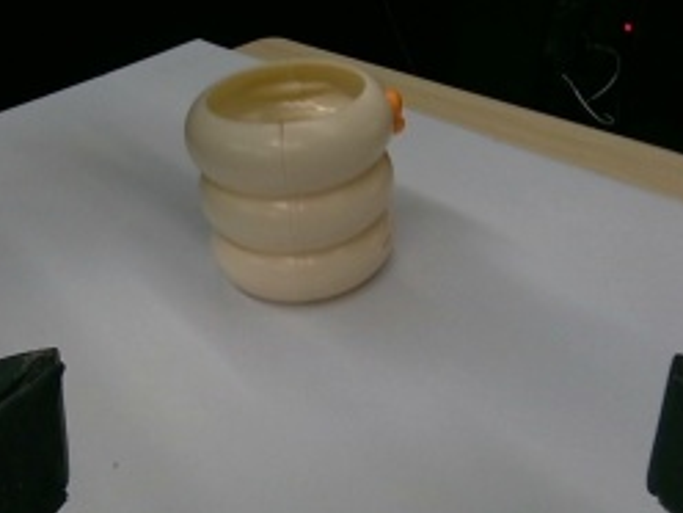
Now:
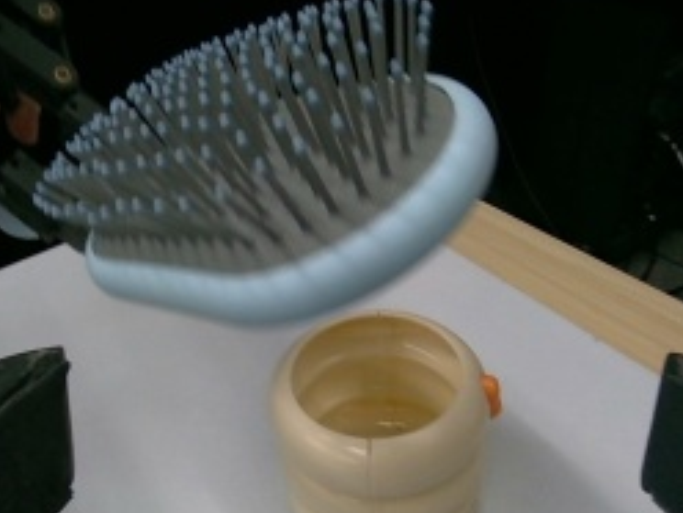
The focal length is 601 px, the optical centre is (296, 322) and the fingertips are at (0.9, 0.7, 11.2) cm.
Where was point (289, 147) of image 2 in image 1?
out of view
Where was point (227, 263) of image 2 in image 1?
out of view
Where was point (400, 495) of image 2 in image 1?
[315, 190]
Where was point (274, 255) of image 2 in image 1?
out of view
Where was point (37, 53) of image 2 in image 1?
out of view
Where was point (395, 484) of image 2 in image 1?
[308, 173]
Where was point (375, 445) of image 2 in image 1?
[287, 131]
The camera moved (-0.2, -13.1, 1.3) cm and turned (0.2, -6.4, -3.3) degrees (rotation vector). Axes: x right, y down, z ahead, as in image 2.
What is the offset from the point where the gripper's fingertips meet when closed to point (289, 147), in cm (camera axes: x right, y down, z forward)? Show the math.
Match in image 1: out of view, so can't triangulate
Depth: about 11.0 cm
Right of the camera = (x - centre x) * depth / focal length = (289 - 296) * 11.0 / 601 = -0.1 cm
Down from the camera = (y - centre y) * depth / focal length = (147 - 322) * 11.0 / 601 = -3.2 cm
From the fingertips = (right, down, depth) - fingertips = (-0.1, -3.2, 11.0) - (0.9, 0.7, 11.2) = (-1.0, -3.9, -0.2) cm
Between the fingers? no
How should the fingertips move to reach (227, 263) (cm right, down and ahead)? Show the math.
Match in image 1: out of view, so can't triangulate
Depth: about 11.6 cm
Right of the camera = (x - centre x) * depth / focal length = (227 - 296) * 11.6 / 601 = -1.3 cm
Down from the camera = (y - centre y) * depth / focal length = (263 - 322) * 11.6 / 601 = -1.1 cm
From the fingertips = (right, down, depth) - fingertips = (-1.3, -1.1, 11.6) - (0.9, 0.7, 11.2) = (-2.2, -1.8, 0.4) cm
Between the fingers? maybe
